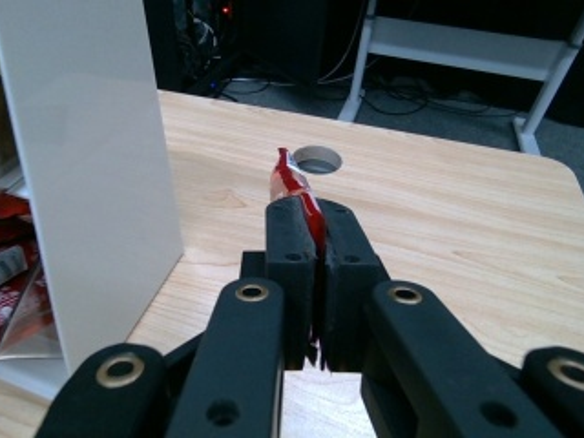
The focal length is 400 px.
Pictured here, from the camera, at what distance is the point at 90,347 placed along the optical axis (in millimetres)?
206

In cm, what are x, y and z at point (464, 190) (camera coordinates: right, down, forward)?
(16.0, -2.6, 37.7)

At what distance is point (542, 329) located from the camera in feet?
0.887

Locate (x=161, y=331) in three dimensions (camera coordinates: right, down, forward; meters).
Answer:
(-0.084, 0.072, 0.250)

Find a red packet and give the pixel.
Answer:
[289,188]

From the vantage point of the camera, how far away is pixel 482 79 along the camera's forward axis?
6.204 feet

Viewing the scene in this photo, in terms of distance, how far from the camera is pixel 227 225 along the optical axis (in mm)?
324

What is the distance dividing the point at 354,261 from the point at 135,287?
196 mm

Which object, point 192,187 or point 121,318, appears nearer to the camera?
point 121,318

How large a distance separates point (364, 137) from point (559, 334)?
255 mm

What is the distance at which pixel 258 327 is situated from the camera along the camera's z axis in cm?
6.4

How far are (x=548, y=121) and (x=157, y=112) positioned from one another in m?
2.117

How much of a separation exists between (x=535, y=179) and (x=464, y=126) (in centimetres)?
147.5

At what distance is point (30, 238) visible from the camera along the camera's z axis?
0.187 meters

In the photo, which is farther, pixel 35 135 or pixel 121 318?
pixel 121 318

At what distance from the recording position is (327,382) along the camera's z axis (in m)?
0.233

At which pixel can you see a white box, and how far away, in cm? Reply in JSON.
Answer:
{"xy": [93, 174], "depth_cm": 17.7}

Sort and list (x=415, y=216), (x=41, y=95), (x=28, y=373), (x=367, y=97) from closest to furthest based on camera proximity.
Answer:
(x=41, y=95)
(x=28, y=373)
(x=415, y=216)
(x=367, y=97)

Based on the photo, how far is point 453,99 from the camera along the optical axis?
1.915m
